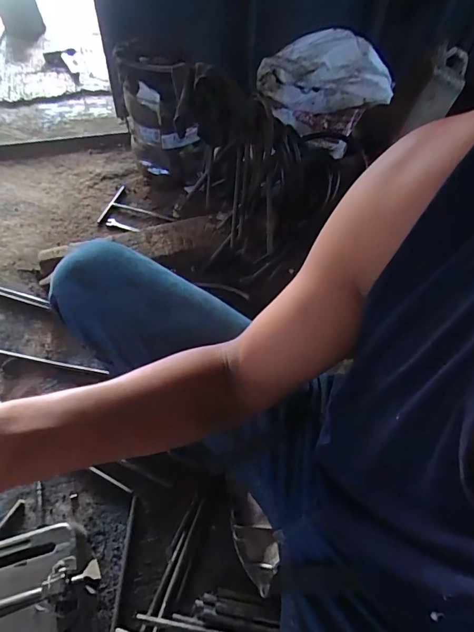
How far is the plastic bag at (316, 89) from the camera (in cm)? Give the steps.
Opposite edges: (256, 83), (393, 83)
True span: about 37.8 cm
Span in pixels = 393 - 256 = 137 px
Focal length: about 390 px
Distance = focal length * true span / span in pixels = 390 * 37.8 / 137 = 107.6 cm
